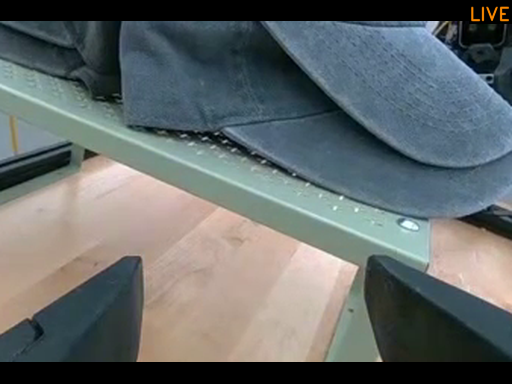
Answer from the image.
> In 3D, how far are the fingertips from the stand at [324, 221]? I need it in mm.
About 89mm from the stand at [324, 221].
